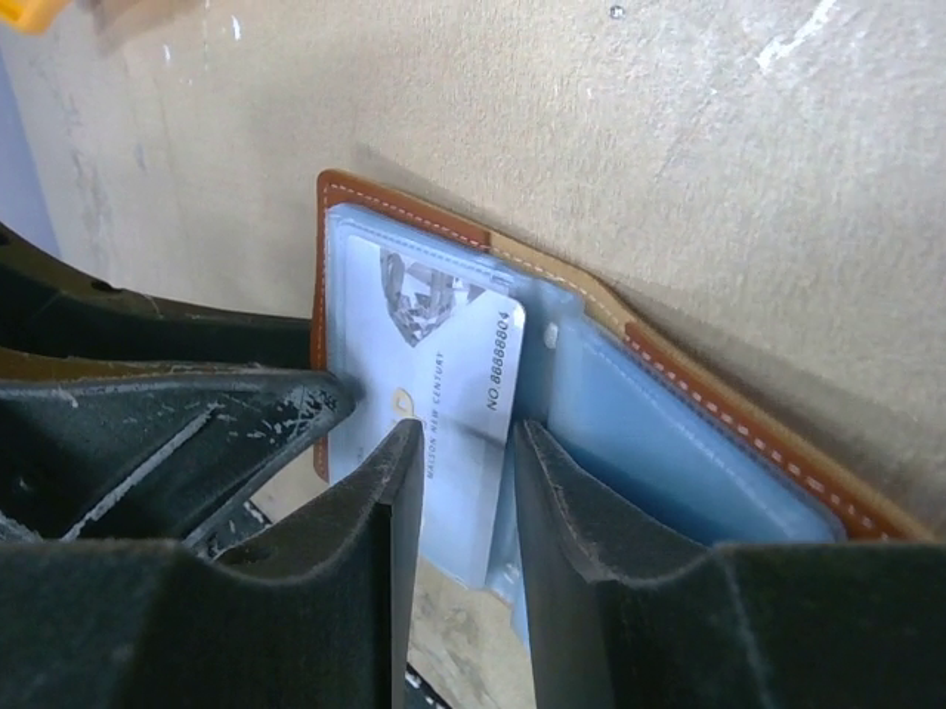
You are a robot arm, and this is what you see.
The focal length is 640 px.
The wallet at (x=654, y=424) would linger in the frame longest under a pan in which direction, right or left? right
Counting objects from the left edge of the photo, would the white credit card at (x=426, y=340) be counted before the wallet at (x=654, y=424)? yes
